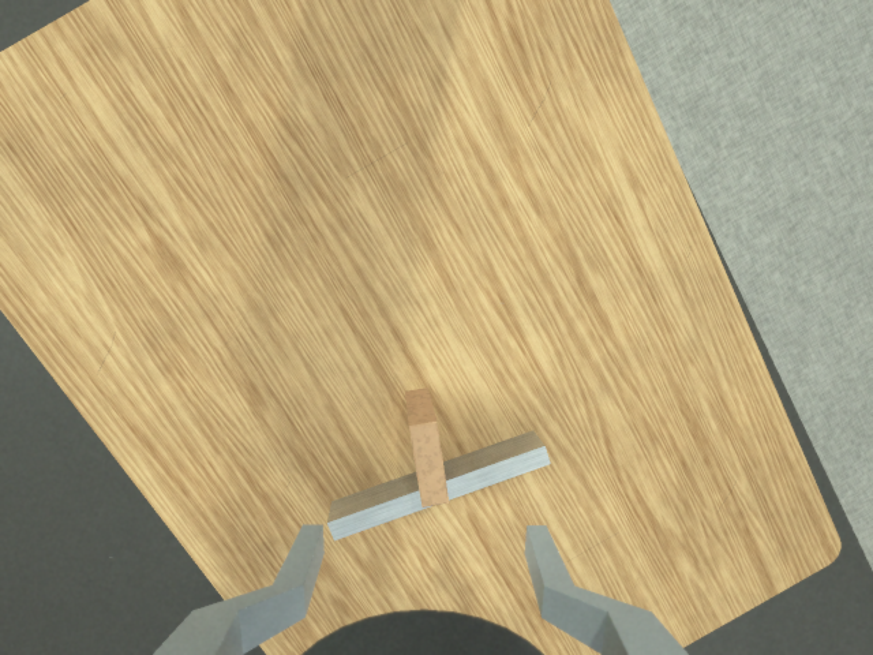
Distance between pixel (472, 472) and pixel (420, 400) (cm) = 5.2
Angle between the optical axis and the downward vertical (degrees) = 11
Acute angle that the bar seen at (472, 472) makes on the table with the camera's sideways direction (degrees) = 18
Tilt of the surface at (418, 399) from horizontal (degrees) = 90
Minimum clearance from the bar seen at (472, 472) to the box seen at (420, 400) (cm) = 0.6
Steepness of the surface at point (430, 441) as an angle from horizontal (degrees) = 1
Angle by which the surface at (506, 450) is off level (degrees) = 89
